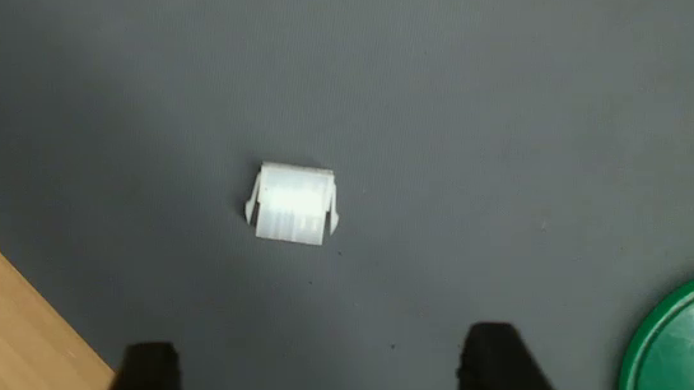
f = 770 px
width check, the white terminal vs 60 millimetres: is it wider No.
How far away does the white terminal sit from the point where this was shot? 260 millimetres.
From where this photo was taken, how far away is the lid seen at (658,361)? 274 millimetres.
